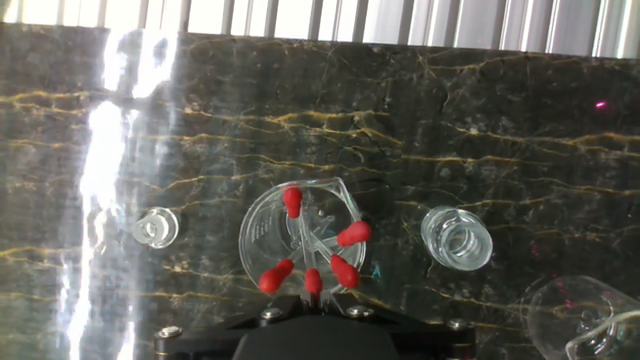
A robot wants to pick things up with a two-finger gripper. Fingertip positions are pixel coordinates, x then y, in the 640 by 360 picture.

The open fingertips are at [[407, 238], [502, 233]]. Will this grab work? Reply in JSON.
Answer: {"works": true}

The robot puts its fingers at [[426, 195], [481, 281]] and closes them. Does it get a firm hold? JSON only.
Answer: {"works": true}

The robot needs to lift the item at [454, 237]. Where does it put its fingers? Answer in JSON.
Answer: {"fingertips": [[426, 268], [481, 203]]}

